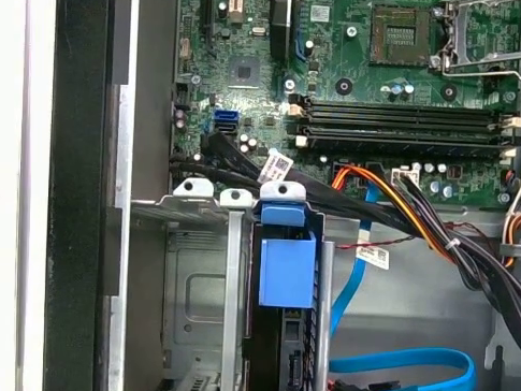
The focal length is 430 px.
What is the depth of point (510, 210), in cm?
29.4
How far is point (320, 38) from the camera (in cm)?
30.3
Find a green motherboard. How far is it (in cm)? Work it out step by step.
Pixel: (375, 39)
Edges: (177, 77), (515, 102)
Span in pixels = sqrt((515 - 177)**2 + (102 - 77)**2) = 339 px
Physical span ~ 24.2 cm
Distance = focal length * physical span / span in pixels = 430 * 24.2 / 339 = 30.7 cm
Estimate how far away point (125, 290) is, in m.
0.156
